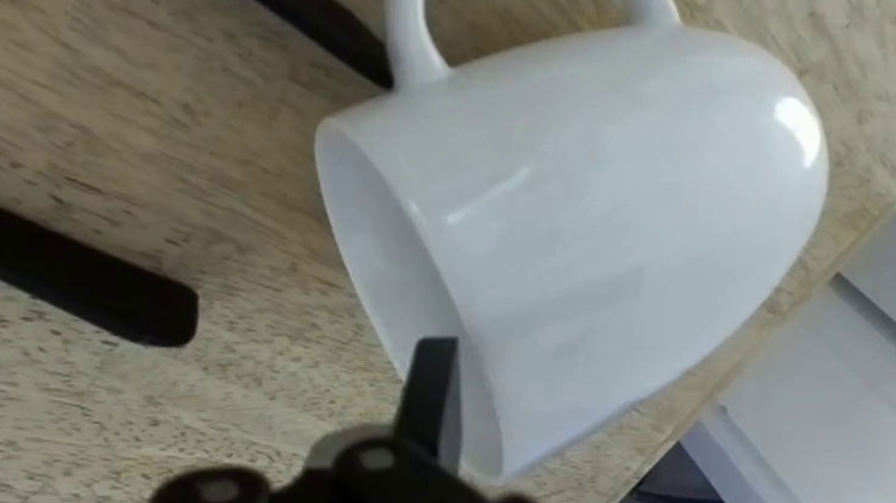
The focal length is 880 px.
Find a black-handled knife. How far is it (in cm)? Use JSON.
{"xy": [100, 288], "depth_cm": 21.4}
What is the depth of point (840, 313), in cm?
68.7
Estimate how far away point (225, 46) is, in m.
0.21
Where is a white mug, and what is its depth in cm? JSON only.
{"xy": [575, 183], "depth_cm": 17.4}
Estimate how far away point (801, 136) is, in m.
0.20
